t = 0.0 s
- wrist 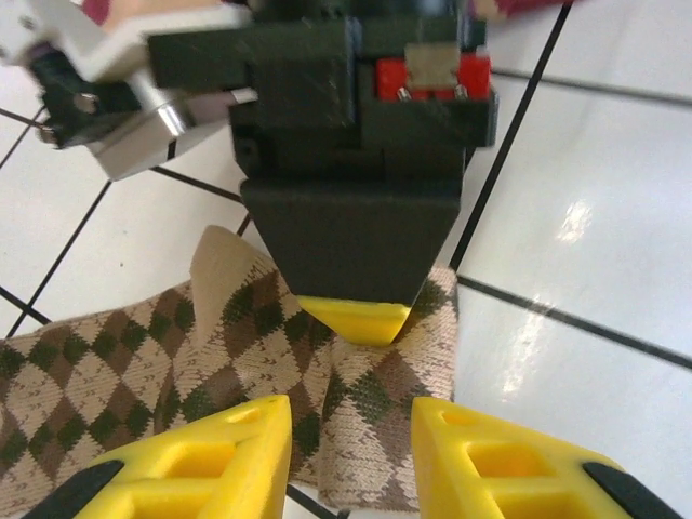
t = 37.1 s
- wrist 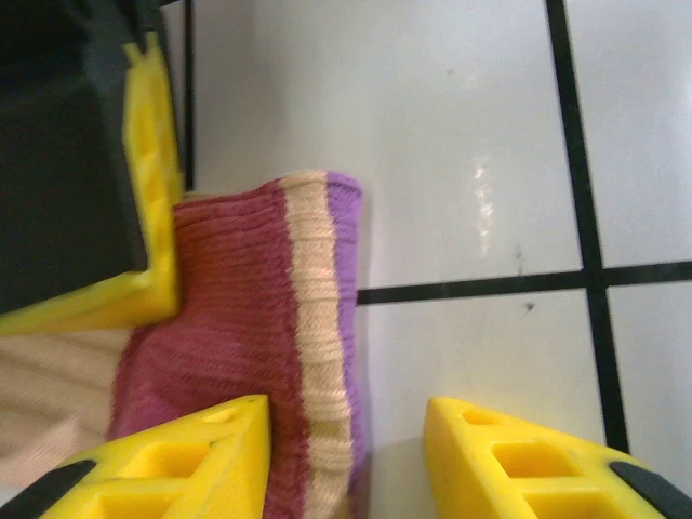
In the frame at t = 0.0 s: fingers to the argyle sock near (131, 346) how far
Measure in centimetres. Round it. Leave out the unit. 14
